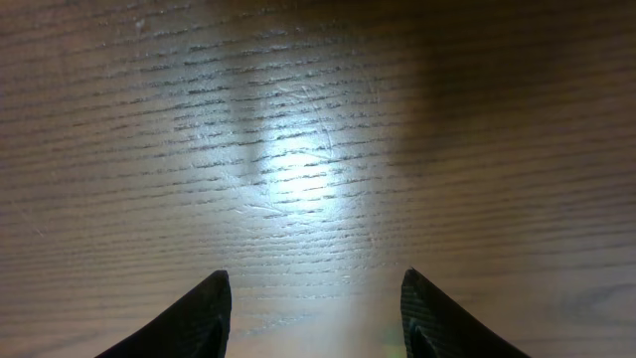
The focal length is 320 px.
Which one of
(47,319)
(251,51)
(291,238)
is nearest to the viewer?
(251,51)

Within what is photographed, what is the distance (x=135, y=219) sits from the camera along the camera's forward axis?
4.77 inches

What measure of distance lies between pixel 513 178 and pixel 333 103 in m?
0.071

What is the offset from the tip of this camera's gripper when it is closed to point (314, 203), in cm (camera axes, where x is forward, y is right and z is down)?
(2.4, 0.0, -2.5)

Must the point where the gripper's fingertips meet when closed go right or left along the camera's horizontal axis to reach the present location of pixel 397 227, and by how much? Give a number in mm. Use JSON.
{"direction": "right", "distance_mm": 33}

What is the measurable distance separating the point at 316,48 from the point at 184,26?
0.034 metres

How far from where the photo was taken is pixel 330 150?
10.5cm

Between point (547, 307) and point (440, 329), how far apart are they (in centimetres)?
14.3

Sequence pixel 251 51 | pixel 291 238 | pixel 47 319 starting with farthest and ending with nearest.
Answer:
pixel 47 319
pixel 291 238
pixel 251 51

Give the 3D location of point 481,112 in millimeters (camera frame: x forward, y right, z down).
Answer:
(98, 51, -20)

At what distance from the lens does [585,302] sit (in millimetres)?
164

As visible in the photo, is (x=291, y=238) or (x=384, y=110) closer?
(x=384, y=110)

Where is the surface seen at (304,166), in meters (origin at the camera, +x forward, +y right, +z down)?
(0.109, -0.003, -0.004)

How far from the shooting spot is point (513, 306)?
0.165m

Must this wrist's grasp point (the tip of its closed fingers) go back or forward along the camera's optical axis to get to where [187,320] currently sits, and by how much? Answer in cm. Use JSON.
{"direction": "back", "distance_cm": 3.0}

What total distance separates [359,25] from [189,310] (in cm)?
7.8

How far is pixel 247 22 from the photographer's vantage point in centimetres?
8.1

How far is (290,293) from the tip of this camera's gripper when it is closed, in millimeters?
62

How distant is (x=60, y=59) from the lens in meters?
0.085

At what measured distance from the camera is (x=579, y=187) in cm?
11.7

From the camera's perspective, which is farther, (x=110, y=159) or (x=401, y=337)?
(x=401, y=337)

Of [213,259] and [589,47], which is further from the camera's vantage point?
[213,259]

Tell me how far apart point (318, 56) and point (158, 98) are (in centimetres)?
4.8

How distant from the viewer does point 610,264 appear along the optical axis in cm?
14.5

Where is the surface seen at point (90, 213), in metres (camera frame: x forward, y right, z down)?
(0.119, -0.083, 0.013)

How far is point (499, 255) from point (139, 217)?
0.148 m

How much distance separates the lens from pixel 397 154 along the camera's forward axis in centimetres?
10.7
